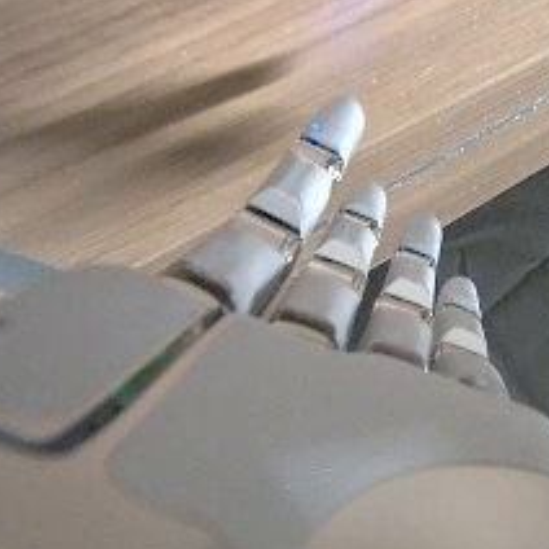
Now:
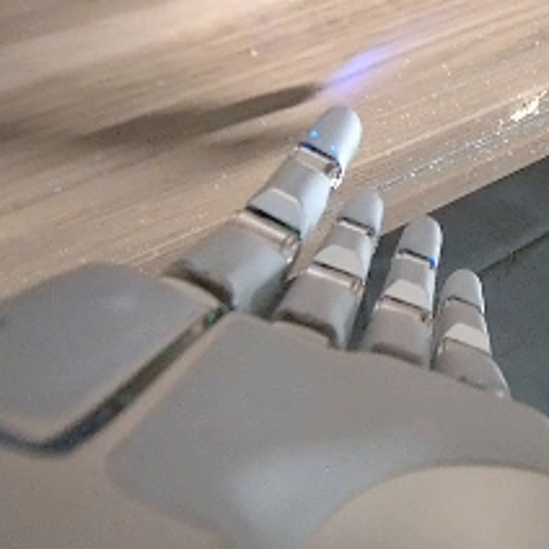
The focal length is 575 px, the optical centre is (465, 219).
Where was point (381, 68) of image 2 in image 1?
out of view
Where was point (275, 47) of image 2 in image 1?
out of view
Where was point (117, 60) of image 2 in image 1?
out of view
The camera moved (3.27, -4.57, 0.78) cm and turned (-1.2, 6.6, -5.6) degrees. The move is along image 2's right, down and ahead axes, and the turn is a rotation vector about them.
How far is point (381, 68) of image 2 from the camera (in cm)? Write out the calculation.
Match in image 1: out of view, so can't triangulate
Depth by eye ~ 19.3 cm
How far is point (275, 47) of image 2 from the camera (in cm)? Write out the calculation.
Match in image 1: out of view, so can't triangulate
Depth by eye ~ 14.7 cm
